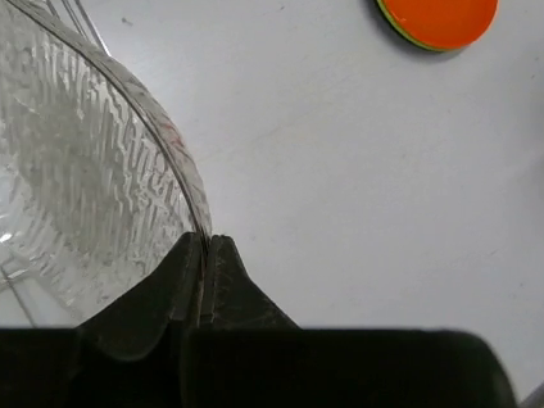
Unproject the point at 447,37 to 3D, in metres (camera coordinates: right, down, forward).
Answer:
(0.178, -0.170, 0.525)

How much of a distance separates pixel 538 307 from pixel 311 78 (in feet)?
1.156

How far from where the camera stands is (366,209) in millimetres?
507

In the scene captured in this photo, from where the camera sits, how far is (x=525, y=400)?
56.4 centimetres

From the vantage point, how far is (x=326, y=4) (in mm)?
503

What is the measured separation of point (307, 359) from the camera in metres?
0.033

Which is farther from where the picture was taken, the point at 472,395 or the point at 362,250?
the point at 362,250

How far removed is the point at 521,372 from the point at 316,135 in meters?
0.339

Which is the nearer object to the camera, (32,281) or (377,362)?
(377,362)

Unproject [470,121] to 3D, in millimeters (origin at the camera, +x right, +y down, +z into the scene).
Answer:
(211, -89, 557)

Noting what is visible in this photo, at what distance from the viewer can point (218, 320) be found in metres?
0.083

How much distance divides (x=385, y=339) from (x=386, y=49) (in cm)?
53.0

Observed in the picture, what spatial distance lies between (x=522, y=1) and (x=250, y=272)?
1.451 ft

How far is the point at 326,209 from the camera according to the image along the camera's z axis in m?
0.492

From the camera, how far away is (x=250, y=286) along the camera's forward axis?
101 millimetres

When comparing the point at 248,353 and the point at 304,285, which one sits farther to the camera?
the point at 304,285

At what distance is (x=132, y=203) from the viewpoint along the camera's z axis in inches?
7.21
